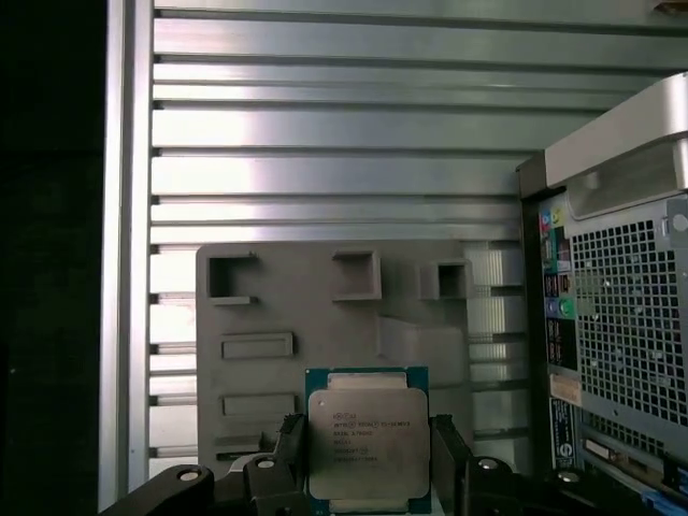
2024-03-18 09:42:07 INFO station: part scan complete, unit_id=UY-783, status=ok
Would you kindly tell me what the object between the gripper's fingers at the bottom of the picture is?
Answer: It is a computer processor with a metal lid.
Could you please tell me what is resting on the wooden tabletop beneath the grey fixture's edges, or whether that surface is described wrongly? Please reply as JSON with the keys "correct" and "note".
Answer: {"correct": false, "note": "The surface beneath the grey fixture is not a wooden tabletop; it is ridged, silvery metal."}
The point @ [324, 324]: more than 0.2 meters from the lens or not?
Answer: yes
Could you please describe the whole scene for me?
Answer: A gripper's dark fingers are holding a computer processor with a metal lid at the bottom of the view. Behind it, a grey plastic fixture with several raised holders rests on a ridged, silvery metal surface. Part of a computer with a perforated metal panel is visible on the right, while the far left is very dark.
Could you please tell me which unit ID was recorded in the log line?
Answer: The recorded unit ID is UY-783.
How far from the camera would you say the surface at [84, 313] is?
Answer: around 1.106 meters
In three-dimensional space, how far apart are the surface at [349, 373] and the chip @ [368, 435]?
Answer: around 0.022 meters
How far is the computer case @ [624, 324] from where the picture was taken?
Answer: around 0.260 meters
